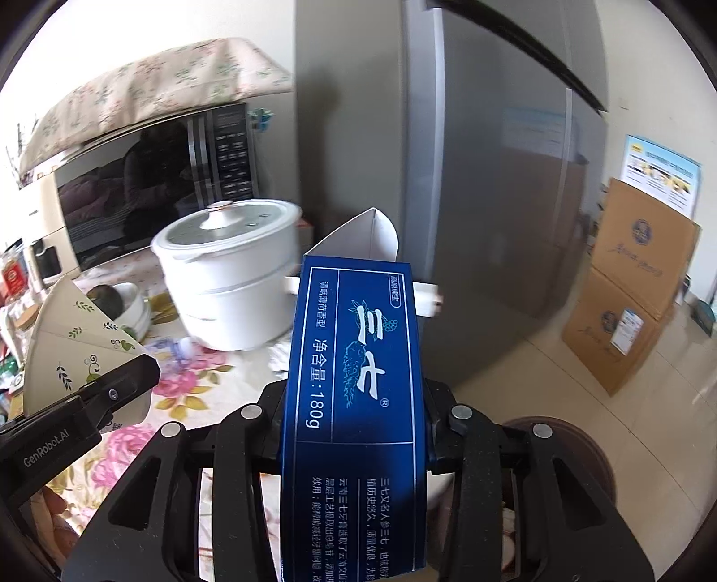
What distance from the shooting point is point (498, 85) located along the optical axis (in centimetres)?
27.1

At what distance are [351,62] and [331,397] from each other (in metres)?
0.538

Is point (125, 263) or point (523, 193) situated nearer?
point (523, 193)

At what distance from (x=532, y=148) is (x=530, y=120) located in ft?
0.176

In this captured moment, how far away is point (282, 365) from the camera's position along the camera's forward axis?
0.357 m

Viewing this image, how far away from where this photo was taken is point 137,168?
1.185 feet

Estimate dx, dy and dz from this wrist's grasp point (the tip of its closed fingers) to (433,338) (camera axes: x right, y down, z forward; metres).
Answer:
(0.130, 0.045, 0.343)

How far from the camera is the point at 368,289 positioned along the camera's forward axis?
0.094 meters

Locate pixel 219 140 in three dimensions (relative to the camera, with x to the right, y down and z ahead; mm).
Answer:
(-264, -288, 418)

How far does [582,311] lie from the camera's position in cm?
70.8

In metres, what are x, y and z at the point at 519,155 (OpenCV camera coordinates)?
(0.265, -0.226, 0.359)

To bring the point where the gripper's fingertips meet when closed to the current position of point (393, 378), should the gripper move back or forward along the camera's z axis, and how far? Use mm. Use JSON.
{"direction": "back", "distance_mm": 51}

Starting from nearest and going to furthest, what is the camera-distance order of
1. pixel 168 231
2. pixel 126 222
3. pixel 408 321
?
pixel 408 321, pixel 168 231, pixel 126 222

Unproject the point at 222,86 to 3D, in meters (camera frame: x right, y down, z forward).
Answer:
(-0.243, -0.370, 0.346)

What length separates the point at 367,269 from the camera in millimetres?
99

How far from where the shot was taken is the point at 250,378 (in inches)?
13.90

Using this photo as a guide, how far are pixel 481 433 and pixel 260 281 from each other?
1.086 feet

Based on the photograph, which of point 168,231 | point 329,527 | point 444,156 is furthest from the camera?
point 168,231

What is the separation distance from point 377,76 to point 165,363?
568 mm

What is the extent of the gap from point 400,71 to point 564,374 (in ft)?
3.014

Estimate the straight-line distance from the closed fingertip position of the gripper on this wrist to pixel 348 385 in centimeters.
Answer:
5.4

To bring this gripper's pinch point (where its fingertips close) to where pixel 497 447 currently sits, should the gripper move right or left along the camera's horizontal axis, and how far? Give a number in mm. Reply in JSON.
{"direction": "right", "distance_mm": 37}

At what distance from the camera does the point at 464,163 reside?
0.316 m

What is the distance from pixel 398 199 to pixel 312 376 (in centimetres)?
36.6

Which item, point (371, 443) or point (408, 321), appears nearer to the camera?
point (371, 443)

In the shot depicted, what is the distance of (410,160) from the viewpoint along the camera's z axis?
345 mm
